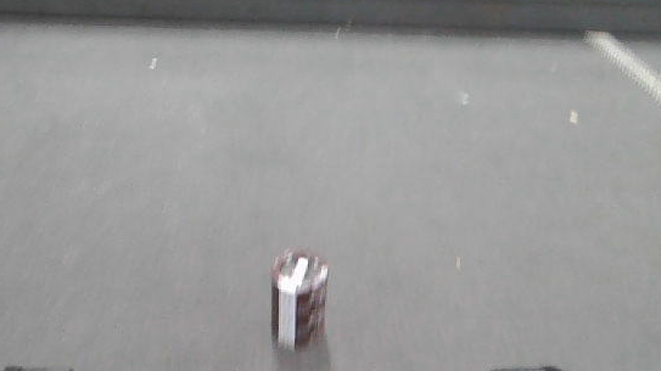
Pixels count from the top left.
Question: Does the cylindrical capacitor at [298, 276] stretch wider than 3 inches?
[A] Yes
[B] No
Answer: [B] No

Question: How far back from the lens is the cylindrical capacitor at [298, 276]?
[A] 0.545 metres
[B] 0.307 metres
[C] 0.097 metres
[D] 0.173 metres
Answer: [B] 0.307 metres

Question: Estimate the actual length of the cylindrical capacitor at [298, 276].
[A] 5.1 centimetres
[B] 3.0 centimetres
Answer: [A] 5.1 centimetres

